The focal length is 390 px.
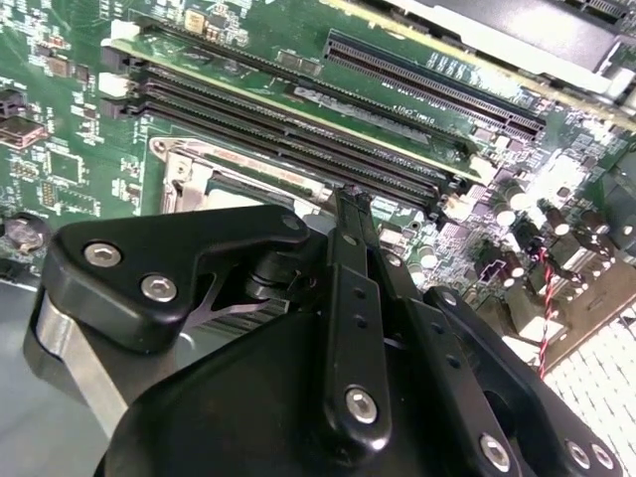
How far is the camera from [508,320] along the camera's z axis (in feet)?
0.660

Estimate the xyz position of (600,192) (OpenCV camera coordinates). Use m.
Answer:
(0.127, -0.020, 0.174)

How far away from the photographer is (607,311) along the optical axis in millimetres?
169

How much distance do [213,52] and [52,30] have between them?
0.068 m

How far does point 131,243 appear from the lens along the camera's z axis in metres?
0.079

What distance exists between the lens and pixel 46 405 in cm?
19.3

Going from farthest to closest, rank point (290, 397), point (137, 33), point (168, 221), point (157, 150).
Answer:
point (157, 150)
point (137, 33)
point (168, 221)
point (290, 397)

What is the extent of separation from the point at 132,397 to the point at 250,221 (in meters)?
0.053

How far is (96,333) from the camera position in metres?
0.070

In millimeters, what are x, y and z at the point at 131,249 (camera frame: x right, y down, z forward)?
(-37, 3, 77)

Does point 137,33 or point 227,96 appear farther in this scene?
point 227,96

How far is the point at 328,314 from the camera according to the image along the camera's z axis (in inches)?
3.25

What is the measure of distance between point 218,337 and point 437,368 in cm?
20.1

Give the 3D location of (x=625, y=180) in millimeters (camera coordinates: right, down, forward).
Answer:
(128, -23, 162)

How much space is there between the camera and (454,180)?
6.40 inches

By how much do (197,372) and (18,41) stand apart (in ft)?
0.566

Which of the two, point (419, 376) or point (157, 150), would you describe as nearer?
point (419, 376)

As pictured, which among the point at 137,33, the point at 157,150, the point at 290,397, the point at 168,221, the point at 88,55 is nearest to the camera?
the point at 290,397

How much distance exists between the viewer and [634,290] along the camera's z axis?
0.161 meters

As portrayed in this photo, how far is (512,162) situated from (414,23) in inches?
4.30

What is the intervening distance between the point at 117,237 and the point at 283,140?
4.20 inches

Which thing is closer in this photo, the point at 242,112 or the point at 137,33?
the point at 137,33

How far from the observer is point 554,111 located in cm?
15.6
